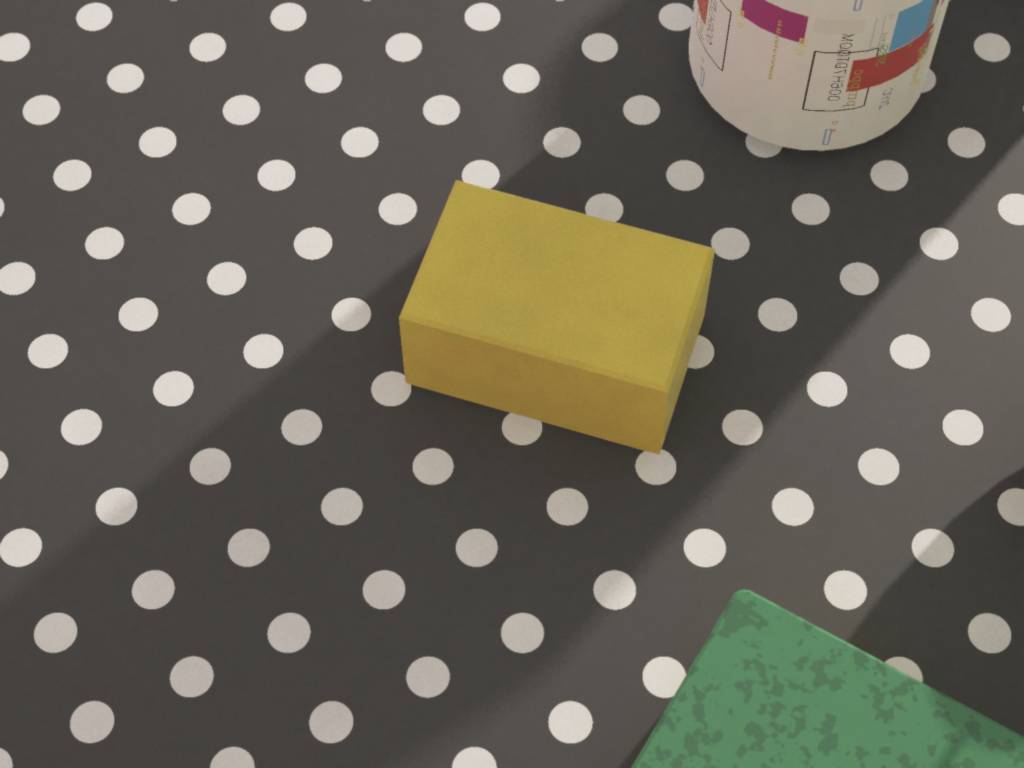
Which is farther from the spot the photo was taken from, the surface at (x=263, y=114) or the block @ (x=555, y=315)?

The surface at (x=263, y=114)

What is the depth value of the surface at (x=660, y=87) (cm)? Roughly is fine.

Roughly 53cm

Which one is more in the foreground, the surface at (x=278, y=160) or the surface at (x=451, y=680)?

The surface at (x=451, y=680)

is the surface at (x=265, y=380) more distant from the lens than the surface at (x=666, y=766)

Yes

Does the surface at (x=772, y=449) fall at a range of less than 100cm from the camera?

Yes

